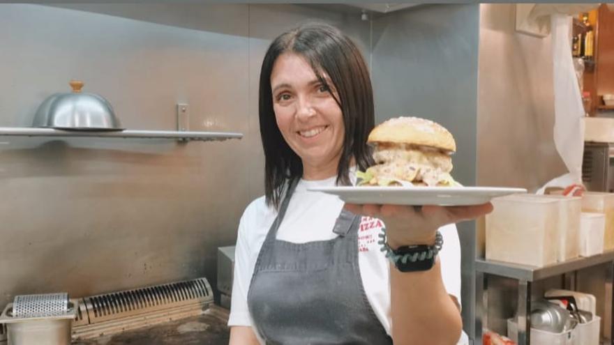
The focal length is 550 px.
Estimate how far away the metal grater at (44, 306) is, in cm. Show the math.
Opposite edges: (12, 306), (69, 303)
Physical size ≈ 17.7 cm
Size in the image = √((69 - 12)² + (306 - 303)²) = 57 px
Depth = focal length · physical size / size in the image = 550 · 17.7 / 57 = 170.8 cm
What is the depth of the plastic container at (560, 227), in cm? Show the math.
Opposite edges: (557, 195), (557, 262)
Physical size ≈ 26.7 cm
Size in the image = 262 - 195 = 67 px
Depth = focal length · physical size / size in the image = 550 · 26.7 / 67 = 219.2 cm
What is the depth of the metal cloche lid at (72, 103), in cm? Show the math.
Opposite edges: (32, 123), (121, 125)
Physical size ≈ 29.2 cm
Size in the image = √((121 - 32)² + (125 - 123)²) = 89 px
Depth = focal length · physical size / size in the image = 550 · 29.2 / 89 = 180.4 cm
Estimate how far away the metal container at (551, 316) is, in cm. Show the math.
Opposite edges: (530, 316), (572, 317)
Physical size ≈ 17.4 cm
Size in the image = √((572 - 530)² + (317 - 316)²) = 42 px
Depth = focal length · physical size / size in the image = 550 · 17.4 / 42 = 227.9 cm
